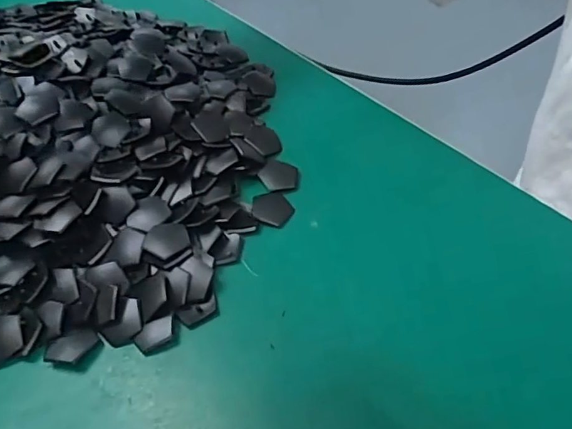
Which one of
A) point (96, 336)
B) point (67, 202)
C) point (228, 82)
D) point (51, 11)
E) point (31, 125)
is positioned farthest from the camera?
point (51, 11)

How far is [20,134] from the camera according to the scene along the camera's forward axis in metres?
0.244

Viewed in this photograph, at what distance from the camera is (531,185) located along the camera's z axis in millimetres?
263

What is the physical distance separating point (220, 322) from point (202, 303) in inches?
0.44

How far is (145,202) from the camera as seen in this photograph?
231 millimetres

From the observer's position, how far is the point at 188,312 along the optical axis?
0.206 m

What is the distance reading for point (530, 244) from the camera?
0.733ft

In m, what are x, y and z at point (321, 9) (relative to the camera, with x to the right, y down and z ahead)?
(0.034, -0.184, 0.451)

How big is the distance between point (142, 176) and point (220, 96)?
0.068 meters

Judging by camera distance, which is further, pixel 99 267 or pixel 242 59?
pixel 242 59

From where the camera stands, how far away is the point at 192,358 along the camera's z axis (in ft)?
0.657

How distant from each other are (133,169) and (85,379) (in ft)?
0.302

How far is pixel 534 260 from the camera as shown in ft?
0.721

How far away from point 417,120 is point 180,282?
1.105 ft

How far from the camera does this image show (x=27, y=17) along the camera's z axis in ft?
1.066

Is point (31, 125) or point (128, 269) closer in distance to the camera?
point (128, 269)

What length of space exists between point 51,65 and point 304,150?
5.40 inches

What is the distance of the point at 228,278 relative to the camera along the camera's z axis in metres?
0.218

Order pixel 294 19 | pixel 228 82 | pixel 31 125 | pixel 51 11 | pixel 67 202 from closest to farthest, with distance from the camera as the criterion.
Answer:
pixel 67 202
pixel 31 125
pixel 228 82
pixel 51 11
pixel 294 19

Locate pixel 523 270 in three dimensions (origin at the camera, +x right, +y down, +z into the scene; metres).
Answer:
(0.110, 0.026, 0.219)

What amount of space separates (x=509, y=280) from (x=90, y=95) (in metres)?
0.223

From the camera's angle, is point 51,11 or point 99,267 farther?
point 51,11

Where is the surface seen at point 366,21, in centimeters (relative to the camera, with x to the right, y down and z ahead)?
(7.6, -17.7, 45.8)
